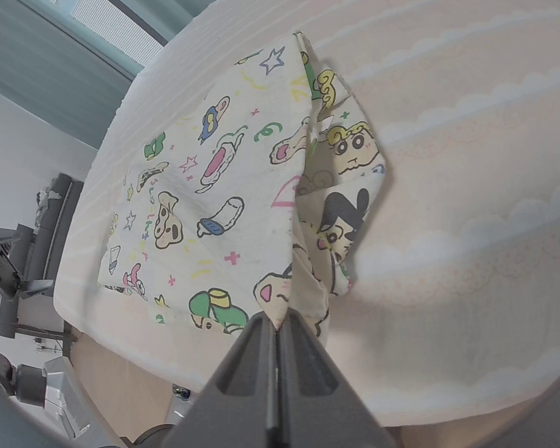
Give the depth of point (209,135) relative to the camera. Measure in meters.

0.193 meters

Distance from point (432,372) to point (120,308)? Measure in meters.

0.331 meters

Depth reading at point (307,91)? Measure in meters.

0.138 meters

Give me the range from the camera to point (338,294). Measure in meters.

0.116 meters

Need depth of point (120,308) from the camera. Measure in meters.

0.244 meters

closer to camera: point (211,5) or point (457,163)?

point (457,163)

What distance separates point (432,372) from the camera? Measure in meters.

0.084 meters

I want to know how far point (209,135) is from point (457,163). Measure in meters.

0.200 meters

